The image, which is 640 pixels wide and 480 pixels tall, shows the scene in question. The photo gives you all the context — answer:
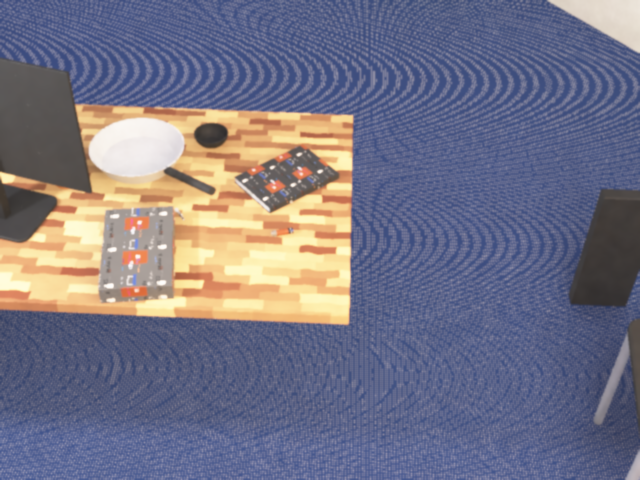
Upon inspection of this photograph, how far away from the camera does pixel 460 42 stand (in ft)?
14.534

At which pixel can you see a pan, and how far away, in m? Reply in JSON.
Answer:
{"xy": [141, 152], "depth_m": 2.372}

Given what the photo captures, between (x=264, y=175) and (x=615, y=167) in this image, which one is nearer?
(x=264, y=175)

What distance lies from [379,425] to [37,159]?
4.461 ft

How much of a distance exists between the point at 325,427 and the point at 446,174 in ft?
4.342

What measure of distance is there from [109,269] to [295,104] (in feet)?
7.075

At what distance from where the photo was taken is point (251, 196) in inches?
89.04

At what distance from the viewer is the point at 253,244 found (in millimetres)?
2141

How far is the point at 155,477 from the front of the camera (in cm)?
267.4

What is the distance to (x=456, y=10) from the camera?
183.03 inches

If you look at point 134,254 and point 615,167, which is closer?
point 134,254

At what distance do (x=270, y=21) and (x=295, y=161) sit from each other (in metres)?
2.371

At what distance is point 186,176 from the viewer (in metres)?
2.222

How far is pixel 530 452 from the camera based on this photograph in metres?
2.764

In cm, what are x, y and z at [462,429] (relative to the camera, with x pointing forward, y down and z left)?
(281.9, 58.4, -43.9)

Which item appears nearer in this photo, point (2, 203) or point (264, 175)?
point (2, 203)

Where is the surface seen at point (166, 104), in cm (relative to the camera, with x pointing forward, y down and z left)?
(401.0, -59.4, 67.3)

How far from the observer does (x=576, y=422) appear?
2.847m

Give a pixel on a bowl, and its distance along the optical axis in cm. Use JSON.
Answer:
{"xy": [211, 135], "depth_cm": 242.7}
